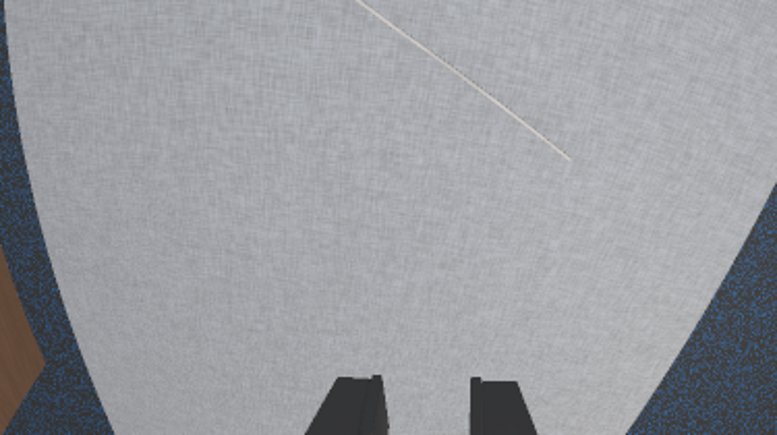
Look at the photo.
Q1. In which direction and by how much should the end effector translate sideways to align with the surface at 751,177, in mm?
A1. 216 millimeters to the right.

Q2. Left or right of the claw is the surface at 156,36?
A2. Left.

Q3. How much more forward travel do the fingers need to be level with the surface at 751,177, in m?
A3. ~0.271 meters.

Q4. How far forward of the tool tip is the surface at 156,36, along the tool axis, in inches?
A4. ~10.8 inches.

